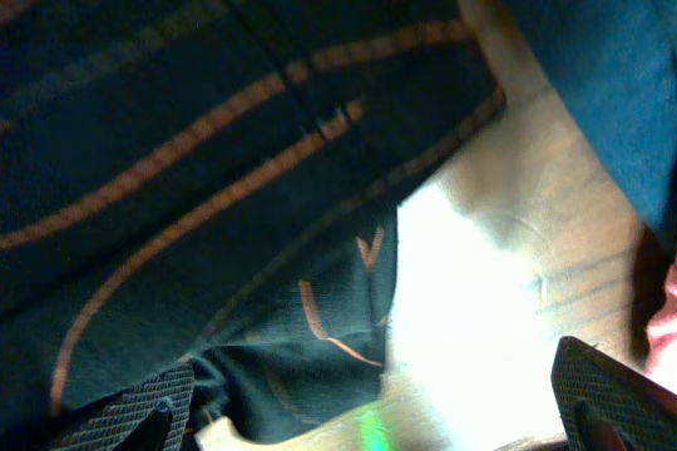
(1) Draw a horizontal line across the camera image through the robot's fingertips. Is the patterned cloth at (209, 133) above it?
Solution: Yes.
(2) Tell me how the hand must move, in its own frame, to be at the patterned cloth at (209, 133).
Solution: About 2.6 cm left, 5.7 cm up and 0.6 cm back.
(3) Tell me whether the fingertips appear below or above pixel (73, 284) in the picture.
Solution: In the picture, the fingertips are below pixel (73, 284).
